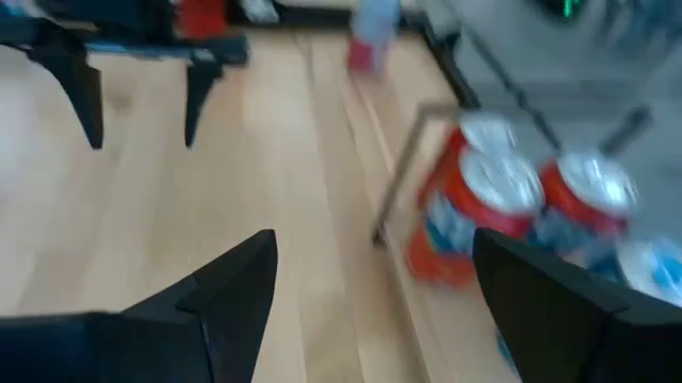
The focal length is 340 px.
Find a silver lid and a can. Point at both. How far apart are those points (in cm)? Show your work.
Silver lid: pixel (501, 176), depth ≈ 22.1 cm
Can: pixel (488, 196), depth ≈ 21.0 cm
Offset in the image plane ≈ 1.8 cm
Depth offset = 22.1 - 21.0 = 1.1 cm
Total distance = sqrt(offset in the image plane^2 + depth offset^2) = sqrt(1.8^2 + 1.1^2) = 2.1 cm
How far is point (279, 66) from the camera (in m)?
0.53
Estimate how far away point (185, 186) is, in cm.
37.6
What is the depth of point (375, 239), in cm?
36.8
